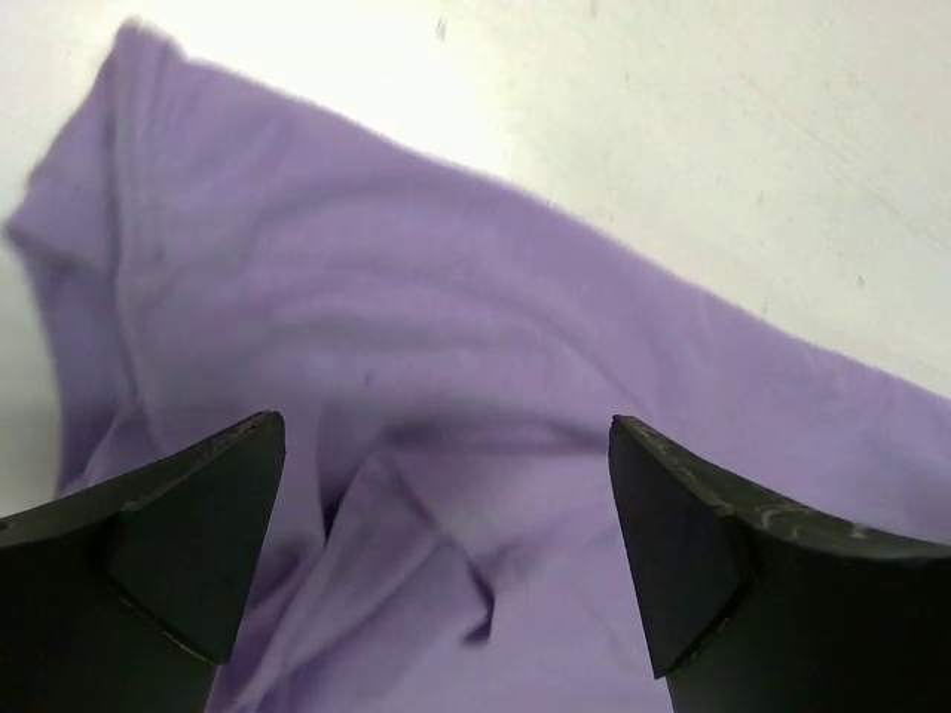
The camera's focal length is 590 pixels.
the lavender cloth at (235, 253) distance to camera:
19 centimeters
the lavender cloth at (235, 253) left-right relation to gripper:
left
